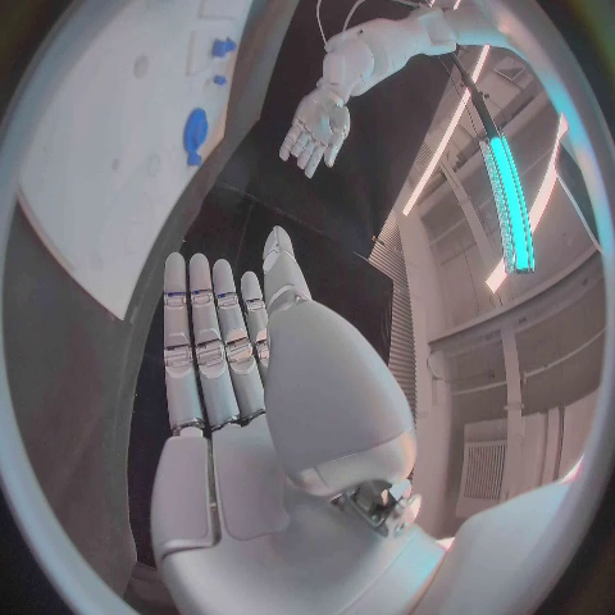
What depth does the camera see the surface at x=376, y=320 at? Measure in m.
1.17 metres.
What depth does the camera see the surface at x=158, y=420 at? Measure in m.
0.53 metres.
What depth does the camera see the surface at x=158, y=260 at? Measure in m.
0.24 metres.
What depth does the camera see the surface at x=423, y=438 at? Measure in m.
1.20 metres.
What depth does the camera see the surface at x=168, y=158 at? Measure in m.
0.16 metres.
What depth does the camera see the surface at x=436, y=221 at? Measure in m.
2.26 metres.
